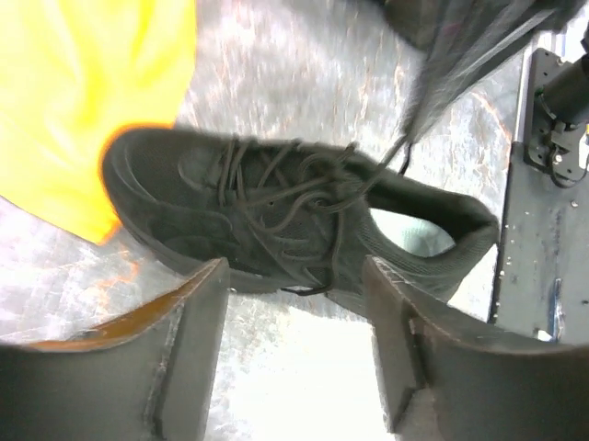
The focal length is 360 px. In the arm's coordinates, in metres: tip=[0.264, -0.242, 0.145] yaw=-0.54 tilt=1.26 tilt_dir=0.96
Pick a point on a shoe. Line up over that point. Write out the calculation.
Shoe: pixel (277, 207)
Where the gripper would land: (256, 312)
Error right in the picture ~ 0.001 m
Error up in the picture ~ 0.052 m
Picture right, in the arm's axes = (cos(yaw), sin(yaw)) = (cos(-0.54), sin(-0.54)) = (0.858, -0.514)
Picture up, in the arm's axes = (-sin(yaw), cos(yaw)) = (0.514, 0.858)
Move = error right * picture right + error up * picture up = 0.001 * (0.858, -0.514) + 0.052 * (0.514, 0.858) = (0.028, 0.044) m
New position = tip + move = (0.264, -0.242) + (0.028, 0.044) = (0.292, -0.198) m
Length of the move = sqrt(0.028**2 + 0.044**2) = 0.052 m
Lined up before moving (within 0.02 m)? 0.052 >= 0.02, so no
